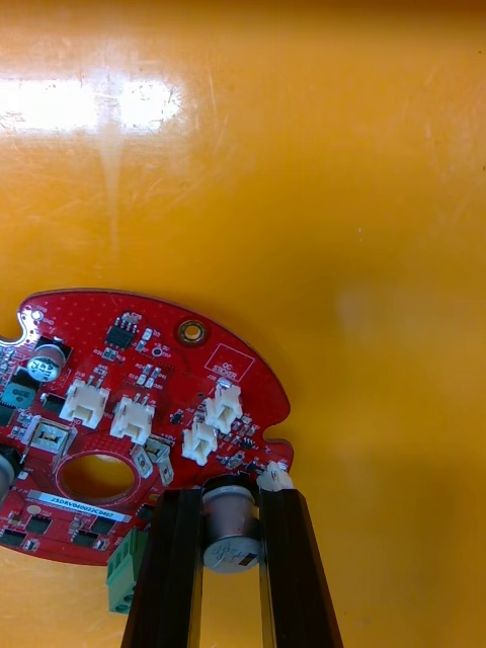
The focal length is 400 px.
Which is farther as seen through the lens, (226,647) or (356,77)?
(226,647)

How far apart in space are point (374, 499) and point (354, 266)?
7.5 centimetres

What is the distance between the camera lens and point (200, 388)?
96mm

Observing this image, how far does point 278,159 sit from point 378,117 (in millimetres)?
24

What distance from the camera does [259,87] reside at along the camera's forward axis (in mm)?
86

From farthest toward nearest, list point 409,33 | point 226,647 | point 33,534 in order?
1. point 226,647
2. point 33,534
3. point 409,33

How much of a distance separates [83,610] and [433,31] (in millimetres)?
189

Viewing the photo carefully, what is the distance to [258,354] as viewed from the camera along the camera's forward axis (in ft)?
0.317

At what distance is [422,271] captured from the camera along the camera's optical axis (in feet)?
0.335

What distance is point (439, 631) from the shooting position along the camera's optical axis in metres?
0.144

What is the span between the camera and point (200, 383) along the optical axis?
0.313 ft

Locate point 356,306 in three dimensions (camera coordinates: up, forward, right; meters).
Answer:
(0.002, 0.104, 0.032)

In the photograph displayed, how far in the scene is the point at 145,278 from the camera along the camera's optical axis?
97mm

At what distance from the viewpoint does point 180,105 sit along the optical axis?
3.40 inches

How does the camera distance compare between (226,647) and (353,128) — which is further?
(226,647)

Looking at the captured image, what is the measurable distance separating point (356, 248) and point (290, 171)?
0.025 metres

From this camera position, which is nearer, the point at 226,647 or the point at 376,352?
the point at 376,352

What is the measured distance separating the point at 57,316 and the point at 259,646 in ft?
0.456

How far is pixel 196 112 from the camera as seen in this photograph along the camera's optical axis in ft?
0.286

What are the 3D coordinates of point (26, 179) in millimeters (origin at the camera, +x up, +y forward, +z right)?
(30, 89, -46)

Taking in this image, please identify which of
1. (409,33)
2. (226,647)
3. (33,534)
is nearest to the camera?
(409,33)

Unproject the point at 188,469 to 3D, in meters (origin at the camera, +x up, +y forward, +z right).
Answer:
(-0.041, 0.104, -0.012)

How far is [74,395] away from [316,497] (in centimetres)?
7.9
